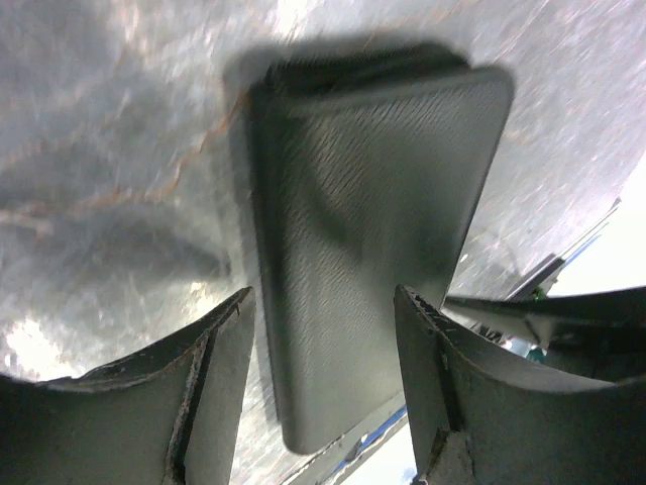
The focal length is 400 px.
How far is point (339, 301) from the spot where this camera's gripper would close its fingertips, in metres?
0.026

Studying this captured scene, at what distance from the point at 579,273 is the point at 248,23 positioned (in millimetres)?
849

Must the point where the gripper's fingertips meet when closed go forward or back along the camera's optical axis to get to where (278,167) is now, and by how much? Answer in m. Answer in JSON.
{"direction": "back", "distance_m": 0.029}

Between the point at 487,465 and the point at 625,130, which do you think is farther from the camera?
the point at 625,130

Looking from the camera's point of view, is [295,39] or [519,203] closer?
[295,39]

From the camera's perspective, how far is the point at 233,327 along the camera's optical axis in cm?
11.2

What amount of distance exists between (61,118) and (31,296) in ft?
0.164

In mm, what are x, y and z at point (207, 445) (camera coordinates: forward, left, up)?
(89, 28, -46)

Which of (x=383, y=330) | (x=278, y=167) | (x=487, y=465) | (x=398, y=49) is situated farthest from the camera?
(x=383, y=330)

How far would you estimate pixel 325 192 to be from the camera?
13.2 cm

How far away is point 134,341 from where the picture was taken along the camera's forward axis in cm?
13.8

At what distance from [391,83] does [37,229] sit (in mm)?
109

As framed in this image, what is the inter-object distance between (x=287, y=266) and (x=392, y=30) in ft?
0.299

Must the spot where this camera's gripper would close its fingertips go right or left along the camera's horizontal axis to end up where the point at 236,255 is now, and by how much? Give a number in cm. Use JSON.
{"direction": "left", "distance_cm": 3.3}

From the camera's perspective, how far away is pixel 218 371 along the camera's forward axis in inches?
3.82

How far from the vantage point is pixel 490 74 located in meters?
0.160

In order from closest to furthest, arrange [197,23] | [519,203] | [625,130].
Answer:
[197,23] < [519,203] < [625,130]

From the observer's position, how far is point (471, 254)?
316mm

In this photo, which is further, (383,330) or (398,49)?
(383,330)

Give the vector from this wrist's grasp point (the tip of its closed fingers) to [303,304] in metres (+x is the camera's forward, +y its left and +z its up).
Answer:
(0.009, 0.009, -0.006)

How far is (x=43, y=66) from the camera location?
0.082 meters

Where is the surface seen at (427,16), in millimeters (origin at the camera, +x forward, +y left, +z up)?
(145, -37, 84)

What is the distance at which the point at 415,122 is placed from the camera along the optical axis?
0.463 ft

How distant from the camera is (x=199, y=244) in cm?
13.4

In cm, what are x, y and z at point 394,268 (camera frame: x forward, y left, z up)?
(18.7, -3.1, -1.1)

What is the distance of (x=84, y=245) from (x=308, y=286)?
7.7 cm

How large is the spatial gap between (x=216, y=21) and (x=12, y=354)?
0.353 feet
